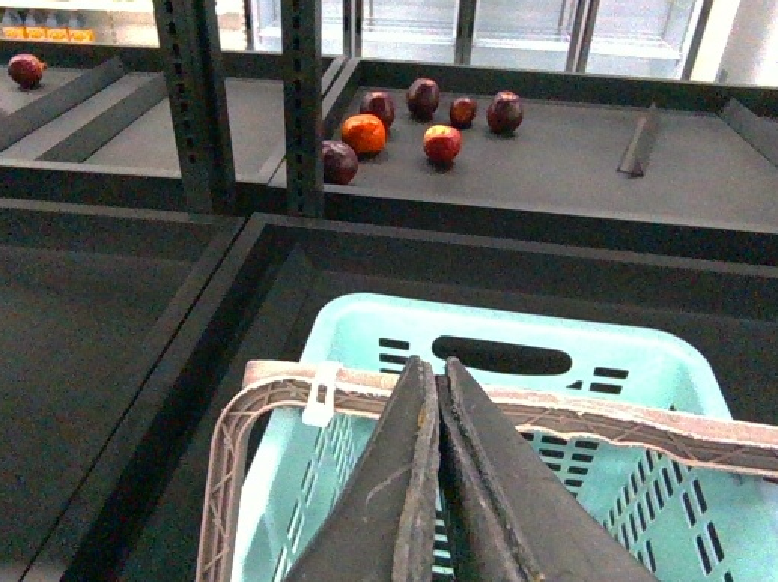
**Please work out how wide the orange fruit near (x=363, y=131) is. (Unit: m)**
That'd be about 0.088 meters.

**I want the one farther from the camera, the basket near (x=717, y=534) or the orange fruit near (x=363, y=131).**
That's the orange fruit.

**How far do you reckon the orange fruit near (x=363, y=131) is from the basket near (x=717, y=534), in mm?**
That's roughly 966 millimeters.

